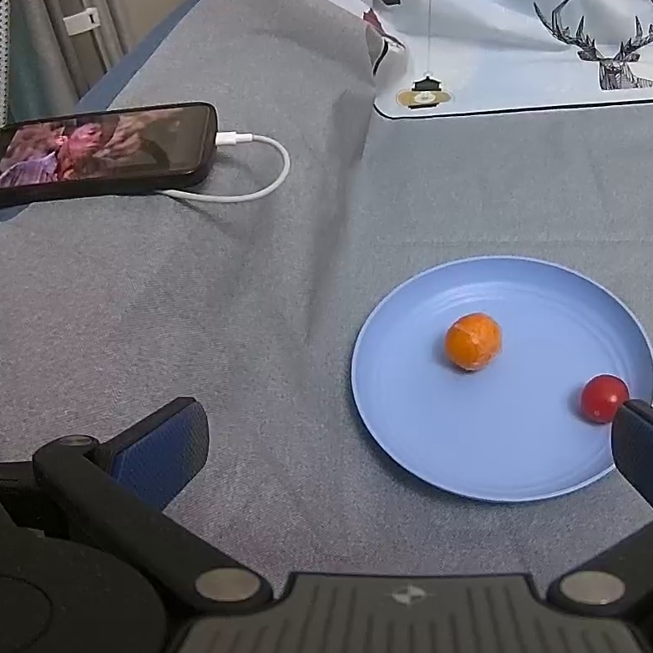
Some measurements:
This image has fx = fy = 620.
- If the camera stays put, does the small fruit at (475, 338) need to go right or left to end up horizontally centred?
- left
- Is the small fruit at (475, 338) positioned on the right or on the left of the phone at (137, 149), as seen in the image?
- right
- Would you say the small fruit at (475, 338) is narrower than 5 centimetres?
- yes
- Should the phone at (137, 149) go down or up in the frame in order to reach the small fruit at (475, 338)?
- down
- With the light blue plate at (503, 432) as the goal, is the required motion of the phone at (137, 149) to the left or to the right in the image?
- right
